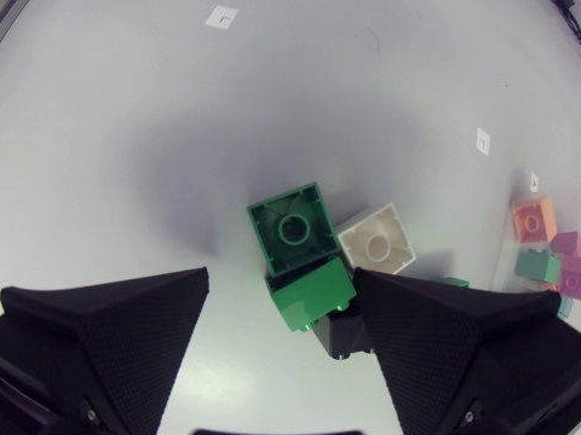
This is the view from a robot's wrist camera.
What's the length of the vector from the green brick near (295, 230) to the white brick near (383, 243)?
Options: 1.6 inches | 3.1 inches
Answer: 1.6 inches
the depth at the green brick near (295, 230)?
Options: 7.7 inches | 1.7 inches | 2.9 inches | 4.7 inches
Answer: 4.7 inches
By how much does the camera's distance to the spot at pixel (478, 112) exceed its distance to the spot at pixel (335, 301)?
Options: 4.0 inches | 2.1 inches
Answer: 2.1 inches
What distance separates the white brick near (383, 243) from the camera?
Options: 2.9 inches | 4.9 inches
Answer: 4.9 inches
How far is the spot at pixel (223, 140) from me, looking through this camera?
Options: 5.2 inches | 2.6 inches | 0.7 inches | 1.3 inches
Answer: 5.2 inches
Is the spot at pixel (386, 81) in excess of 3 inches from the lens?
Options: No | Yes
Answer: Yes
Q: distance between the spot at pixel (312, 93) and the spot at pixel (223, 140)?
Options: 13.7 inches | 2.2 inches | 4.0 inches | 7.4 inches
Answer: 2.2 inches
